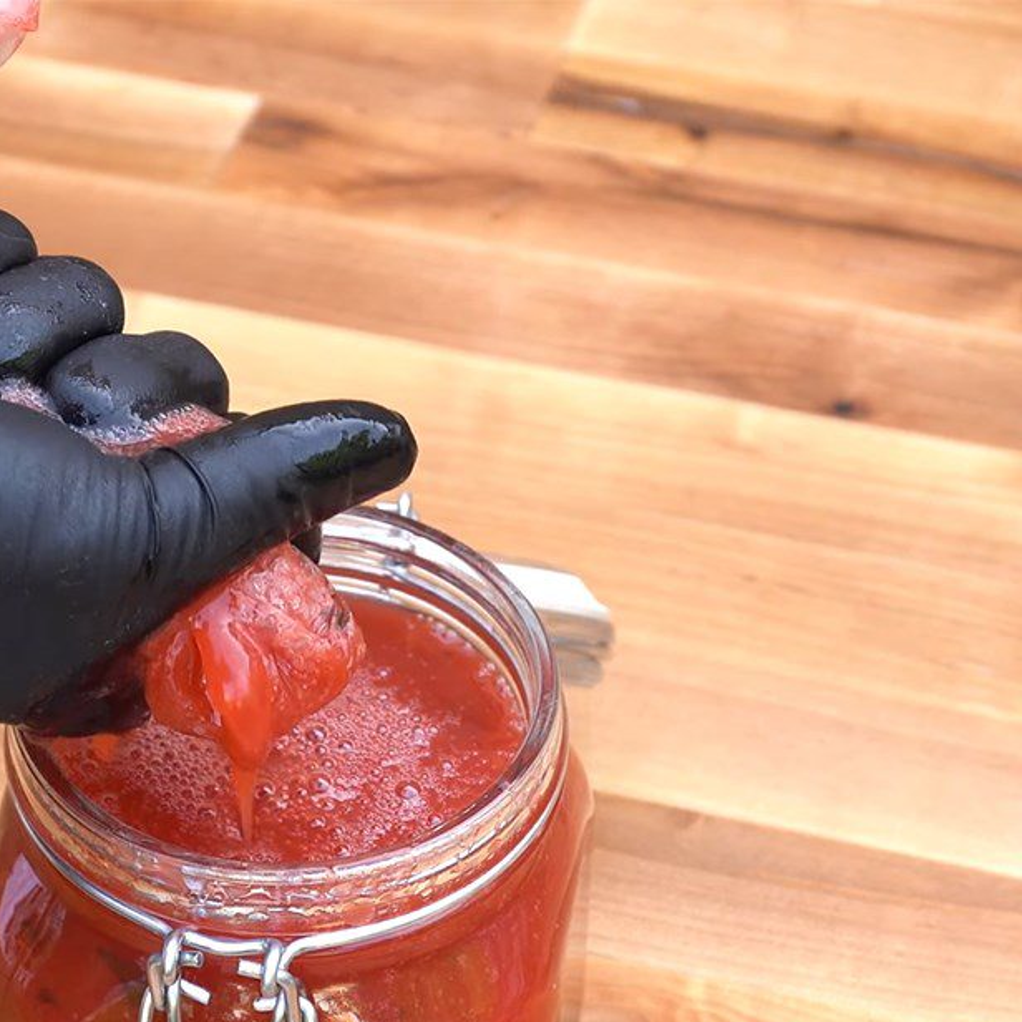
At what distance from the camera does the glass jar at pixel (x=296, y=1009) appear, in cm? About 58.8 centimeters.
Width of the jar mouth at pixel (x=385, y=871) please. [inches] About 3.8 inches.
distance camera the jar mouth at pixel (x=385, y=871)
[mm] About 583 millimeters.
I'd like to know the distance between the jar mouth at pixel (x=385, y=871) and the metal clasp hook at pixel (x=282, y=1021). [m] About 0.033 meters.
